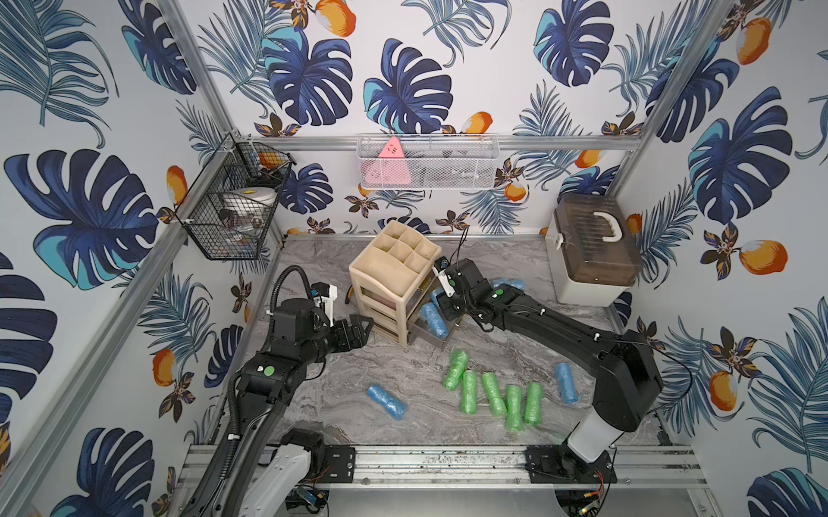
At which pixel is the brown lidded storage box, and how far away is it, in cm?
(593, 244), 100.6 cm
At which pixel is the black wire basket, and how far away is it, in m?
(227, 214), 0.958 m
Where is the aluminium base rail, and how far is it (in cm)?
(487, 466), 77.1 cm
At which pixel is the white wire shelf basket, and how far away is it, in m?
(436, 162), 1.052 m
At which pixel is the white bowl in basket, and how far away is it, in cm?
(251, 201), 80.9 cm
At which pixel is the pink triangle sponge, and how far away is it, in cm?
(389, 169), 90.0 cm
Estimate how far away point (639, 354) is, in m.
0.465
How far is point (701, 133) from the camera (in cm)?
76.5
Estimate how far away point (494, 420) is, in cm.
83.0
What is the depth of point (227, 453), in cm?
42.7
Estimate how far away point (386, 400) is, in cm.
83.3
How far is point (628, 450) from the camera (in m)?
0.794
